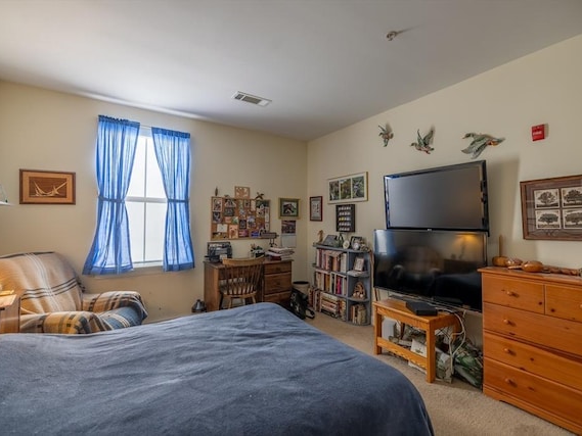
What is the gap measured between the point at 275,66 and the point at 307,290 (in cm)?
304

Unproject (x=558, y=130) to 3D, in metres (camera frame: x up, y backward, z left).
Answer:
(0.69, -2.02, -2.10)

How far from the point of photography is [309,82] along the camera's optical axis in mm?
2709

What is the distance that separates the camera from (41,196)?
2979 mm

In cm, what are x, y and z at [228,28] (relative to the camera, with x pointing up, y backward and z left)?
(137, -199, 44)

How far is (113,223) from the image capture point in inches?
126

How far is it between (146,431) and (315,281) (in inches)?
134

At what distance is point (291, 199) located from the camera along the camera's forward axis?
4.57m

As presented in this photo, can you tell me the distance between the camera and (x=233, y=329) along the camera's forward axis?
1.74m

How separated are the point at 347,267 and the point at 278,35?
2.69m

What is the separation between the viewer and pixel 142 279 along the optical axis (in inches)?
136

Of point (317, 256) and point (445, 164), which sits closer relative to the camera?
point (445, 164)

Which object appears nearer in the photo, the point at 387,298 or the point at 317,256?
the point at 387,298

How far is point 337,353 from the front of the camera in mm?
1387

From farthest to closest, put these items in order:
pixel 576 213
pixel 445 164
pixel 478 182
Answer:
pixel 445 164, pixel 478 182, pixel 576 213

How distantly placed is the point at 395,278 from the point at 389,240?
416 millimetres

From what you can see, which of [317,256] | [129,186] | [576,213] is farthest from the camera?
[317,256]

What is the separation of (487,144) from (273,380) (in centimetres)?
266

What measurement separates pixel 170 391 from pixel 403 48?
2.69 meters

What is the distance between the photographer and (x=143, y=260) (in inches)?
139

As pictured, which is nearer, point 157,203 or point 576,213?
point 576,213

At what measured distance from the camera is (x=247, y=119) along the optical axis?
149 inches

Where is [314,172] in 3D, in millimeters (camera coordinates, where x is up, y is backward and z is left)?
(785, -4633, -411)
